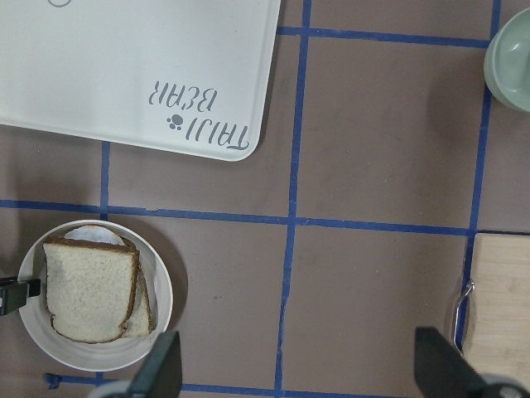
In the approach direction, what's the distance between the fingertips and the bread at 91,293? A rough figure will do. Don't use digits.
thirty centimetres
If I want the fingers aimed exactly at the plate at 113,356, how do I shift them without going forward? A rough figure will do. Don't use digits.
left by twenty-two centimetres, down by nineteen centimetres
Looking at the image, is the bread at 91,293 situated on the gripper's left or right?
left
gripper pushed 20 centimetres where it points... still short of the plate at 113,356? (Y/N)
Y
